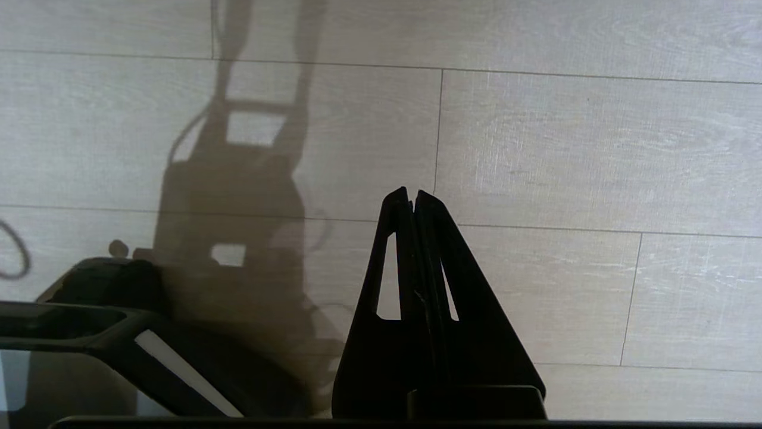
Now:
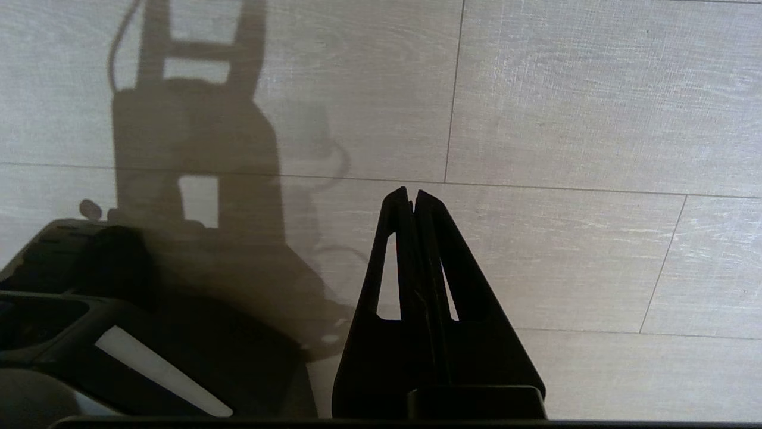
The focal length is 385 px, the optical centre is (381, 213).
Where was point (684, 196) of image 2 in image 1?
[640, 234]
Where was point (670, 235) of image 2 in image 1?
[633, 269]
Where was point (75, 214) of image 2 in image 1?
[104, 253]
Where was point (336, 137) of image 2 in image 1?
[339, 184]
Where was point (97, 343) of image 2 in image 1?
[136, 339]
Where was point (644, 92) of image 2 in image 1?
[593, 146]
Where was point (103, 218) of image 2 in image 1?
[129, 256]
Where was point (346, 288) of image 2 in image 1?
[346, 322]
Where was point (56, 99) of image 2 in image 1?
[104, 153]
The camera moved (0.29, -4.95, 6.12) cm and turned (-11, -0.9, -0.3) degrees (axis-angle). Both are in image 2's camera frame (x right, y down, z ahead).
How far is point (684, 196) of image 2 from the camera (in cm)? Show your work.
In image 1: (640, 234)
Lens distortion: small
With the camera's turn undone = (640, 234) rotated by (11, 0.9, 0.3) degrees = (651, 161)
Disparity in y = 161 - 196 = -35 px
Pixels from centre = 161 - 213 = -52 px
Depth = (focal length * move down - pixels from centre * move ahead) / disparity = (385 * (-4.95) - (-52) * 6.12) / (-35) = (-1905.75 - (-318.24)) / (-35) = -1587.51 / (-35) = 45.4 cm
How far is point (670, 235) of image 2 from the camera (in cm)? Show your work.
In image 1: (633, 269)
Lens distortion: small
With the camera's turn undone = (633, 269) rotated by (11, 0.9, 0.3) degrees = (639, 196)
Disparity in y = 196 - 235 = -39 px
Pixels from centre = 196 - 213 = -17 px
Depth = (focal length * move down - pixels from centre * move ahead) / disparity = (385 * (-4.95) - (-17) * 6.12) / (-39) = (-1905.75 - (-104.04)) / (-39) = -1801.71 / (-39) = 46.2 cm
